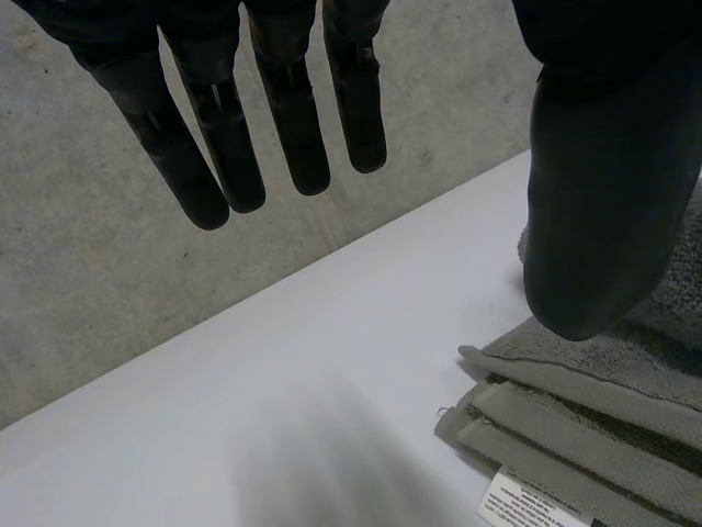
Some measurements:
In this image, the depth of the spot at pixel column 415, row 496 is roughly 230 millimetres.
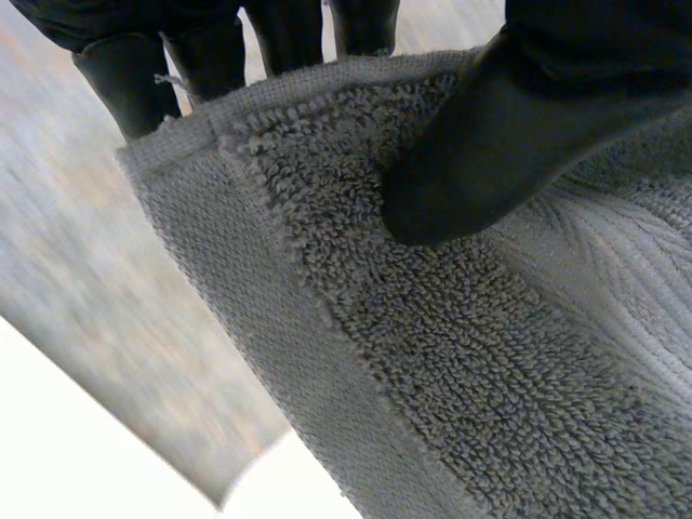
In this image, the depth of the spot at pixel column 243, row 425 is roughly 577 millimetres.
